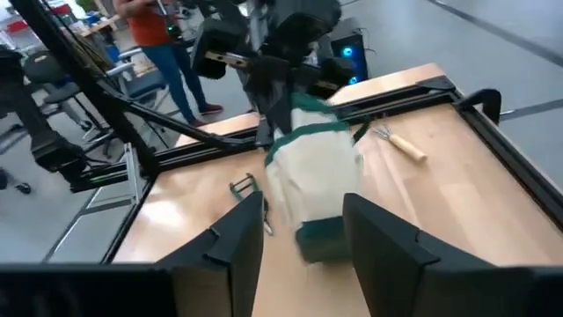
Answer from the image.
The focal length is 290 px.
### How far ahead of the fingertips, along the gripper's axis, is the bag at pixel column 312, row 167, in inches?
6.0 in

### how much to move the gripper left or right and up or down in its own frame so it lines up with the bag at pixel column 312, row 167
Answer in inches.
right by 0.8 in, down by 1.9 in

